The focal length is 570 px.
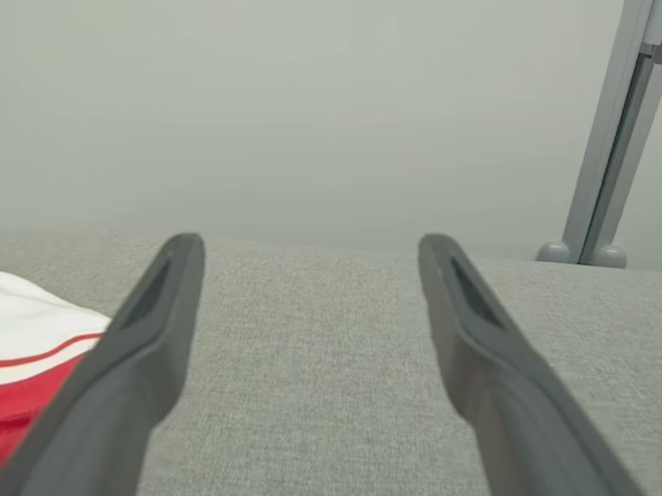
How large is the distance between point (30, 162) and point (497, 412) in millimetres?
776

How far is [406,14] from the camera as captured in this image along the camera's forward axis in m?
0.596

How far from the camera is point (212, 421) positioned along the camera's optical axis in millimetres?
258

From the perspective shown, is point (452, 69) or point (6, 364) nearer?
point (6, 364)

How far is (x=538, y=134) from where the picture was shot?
0.648 meters

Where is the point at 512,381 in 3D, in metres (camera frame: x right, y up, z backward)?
(0.024, -0.017, -0.074)

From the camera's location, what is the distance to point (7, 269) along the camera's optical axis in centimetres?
38.1

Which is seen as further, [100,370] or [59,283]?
[59,283]

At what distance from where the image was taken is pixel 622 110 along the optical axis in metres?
0.638

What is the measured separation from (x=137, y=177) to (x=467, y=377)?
699 millimetres

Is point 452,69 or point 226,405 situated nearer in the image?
point 226,405

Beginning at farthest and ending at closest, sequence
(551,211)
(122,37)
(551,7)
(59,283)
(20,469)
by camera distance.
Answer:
(551,211) > (122,37) > (551,7) > (59,283) > (20,469)

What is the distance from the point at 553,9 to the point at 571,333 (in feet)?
1.331

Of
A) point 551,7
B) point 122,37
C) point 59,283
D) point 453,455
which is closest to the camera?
point 453,455

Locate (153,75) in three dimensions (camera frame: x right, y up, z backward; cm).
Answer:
(-21.0, 20.4, -65.1)

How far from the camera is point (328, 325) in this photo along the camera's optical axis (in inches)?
12.84

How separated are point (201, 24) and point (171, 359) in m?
0.612

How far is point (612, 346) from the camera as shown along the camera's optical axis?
320 millimetres

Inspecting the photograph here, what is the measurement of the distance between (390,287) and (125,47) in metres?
0.465

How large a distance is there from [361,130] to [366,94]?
0.043 m

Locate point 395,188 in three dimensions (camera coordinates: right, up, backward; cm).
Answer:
(8.1, 7.3, -69.6)

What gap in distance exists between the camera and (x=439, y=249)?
98 mm

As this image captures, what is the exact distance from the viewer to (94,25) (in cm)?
62.9
